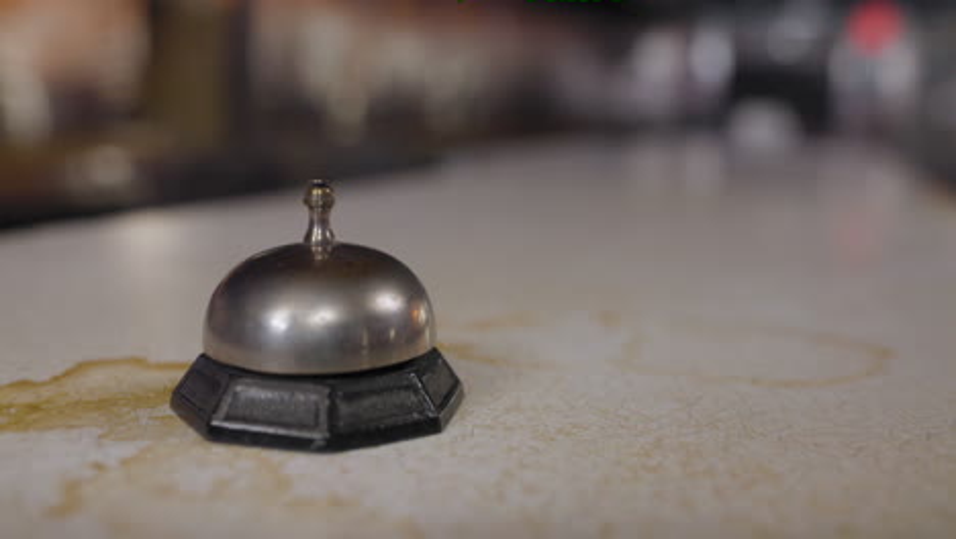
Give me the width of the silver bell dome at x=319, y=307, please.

6.4 centimeters

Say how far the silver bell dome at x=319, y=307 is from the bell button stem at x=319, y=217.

3.6 centimeters

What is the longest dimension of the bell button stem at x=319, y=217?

2.3 centimeters

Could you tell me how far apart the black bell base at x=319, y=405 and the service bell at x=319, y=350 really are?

1.6 centimeters

